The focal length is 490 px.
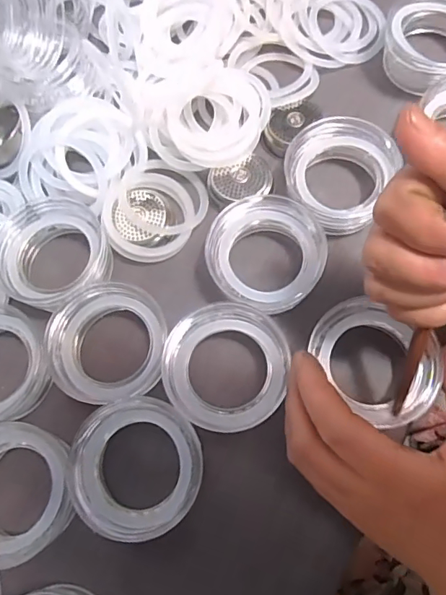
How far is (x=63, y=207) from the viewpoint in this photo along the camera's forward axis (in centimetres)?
31.2

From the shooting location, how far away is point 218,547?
279 millimetres

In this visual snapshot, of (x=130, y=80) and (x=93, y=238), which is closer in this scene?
(x=93, y=238)

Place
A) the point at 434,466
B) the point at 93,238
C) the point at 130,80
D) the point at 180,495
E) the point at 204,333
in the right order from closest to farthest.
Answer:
the point at 434,466
the point at 180,495
the point at 204,333
the point at 93,238
the point at 130,80

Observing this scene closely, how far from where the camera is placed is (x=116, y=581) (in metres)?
0.272

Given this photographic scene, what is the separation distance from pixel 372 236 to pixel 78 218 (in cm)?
19.3

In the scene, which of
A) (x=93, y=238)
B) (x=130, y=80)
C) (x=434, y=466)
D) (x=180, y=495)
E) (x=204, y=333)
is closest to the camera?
(x=434, y=466)

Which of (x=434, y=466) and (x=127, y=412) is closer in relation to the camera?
(x=434, y=466)

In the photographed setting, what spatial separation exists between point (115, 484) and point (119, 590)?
0.181ft

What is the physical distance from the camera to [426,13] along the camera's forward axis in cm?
33.4

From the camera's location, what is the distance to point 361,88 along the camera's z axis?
348 mm

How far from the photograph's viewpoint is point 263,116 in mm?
327

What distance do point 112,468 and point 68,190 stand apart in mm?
177

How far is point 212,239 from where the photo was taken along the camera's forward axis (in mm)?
293

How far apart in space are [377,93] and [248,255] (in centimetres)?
15.1

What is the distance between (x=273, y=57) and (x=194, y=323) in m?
0.212

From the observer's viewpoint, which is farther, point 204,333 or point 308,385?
point 204,333

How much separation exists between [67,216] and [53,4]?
0.142 meters

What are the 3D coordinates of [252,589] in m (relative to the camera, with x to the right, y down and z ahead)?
(0.016, 0.160, 0.271)

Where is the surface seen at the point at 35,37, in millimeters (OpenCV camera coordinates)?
(-123, -169, 318)

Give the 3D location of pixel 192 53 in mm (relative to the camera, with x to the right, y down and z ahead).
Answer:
(-21, -167, 334)

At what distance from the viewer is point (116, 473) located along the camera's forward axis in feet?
0.935

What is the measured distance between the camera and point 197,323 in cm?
27.8
